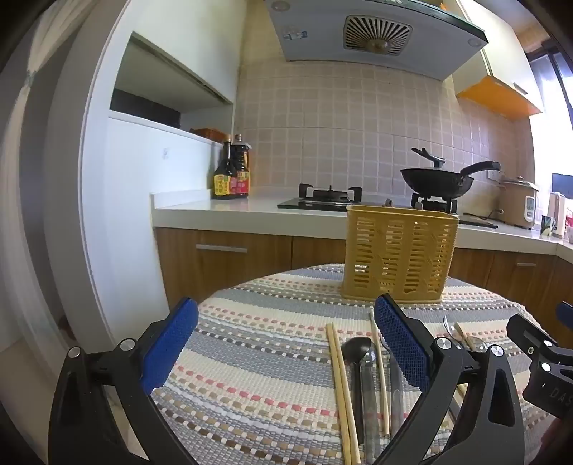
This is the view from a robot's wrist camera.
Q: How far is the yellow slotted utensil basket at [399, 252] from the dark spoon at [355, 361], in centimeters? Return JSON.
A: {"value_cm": 17.4}
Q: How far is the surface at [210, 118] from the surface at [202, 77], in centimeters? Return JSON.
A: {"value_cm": 35.7}
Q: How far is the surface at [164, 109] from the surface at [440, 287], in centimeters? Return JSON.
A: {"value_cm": 130.8}
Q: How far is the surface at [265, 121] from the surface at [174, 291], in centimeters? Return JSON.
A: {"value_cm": 88.0}
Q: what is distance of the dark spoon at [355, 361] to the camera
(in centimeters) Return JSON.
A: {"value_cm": 20.4}
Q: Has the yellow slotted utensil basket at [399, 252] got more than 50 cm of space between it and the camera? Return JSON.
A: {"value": false}
